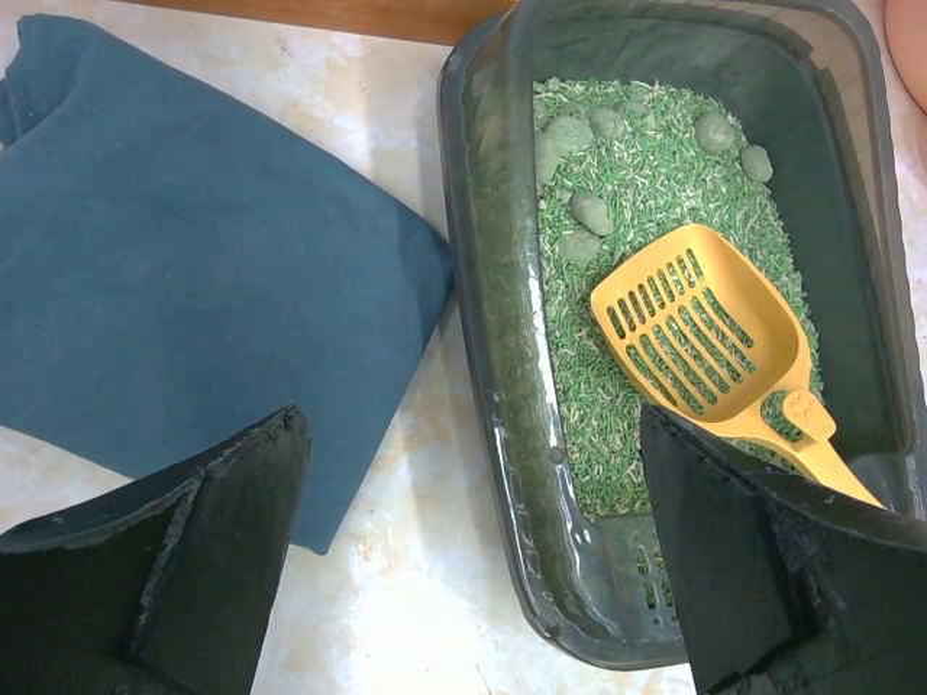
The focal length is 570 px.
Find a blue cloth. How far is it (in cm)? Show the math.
Location: (204, 274)
Opposite edges: (93, 459), (257, 112)
Span in the image = sqrt((257 - 93)**2 + (459 - 112)**2) = 384 px
Real span ~ 19.4 cm
Depth = focal length * real span / span in the image = 570 * 19.4 / 384 = 28.8 cm
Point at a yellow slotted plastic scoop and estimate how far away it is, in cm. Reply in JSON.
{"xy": [703, 333], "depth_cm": 34.3}
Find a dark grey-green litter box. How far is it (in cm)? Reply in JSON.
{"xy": [793, 65], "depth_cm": 35.4}
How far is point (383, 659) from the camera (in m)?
0.304
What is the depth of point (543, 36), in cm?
32.4
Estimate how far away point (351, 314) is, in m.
0.303
